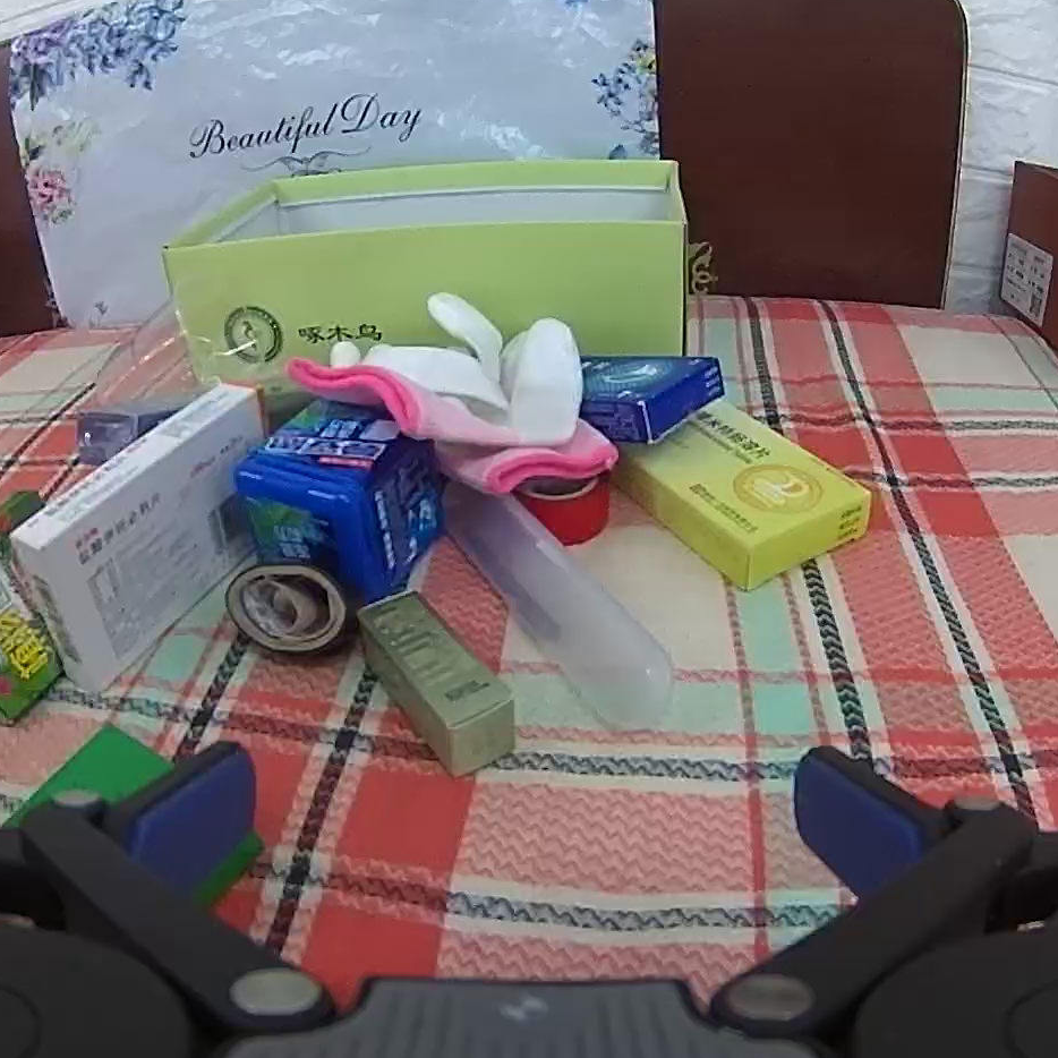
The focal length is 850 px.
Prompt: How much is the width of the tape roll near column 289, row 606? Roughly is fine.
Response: 30 millimetres.

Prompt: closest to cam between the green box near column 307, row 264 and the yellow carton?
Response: The yellow carton.

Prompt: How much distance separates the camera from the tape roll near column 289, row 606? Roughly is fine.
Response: 285 millimetres.

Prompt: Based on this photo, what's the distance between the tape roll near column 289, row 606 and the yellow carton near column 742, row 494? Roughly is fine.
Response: 174 millimetres.

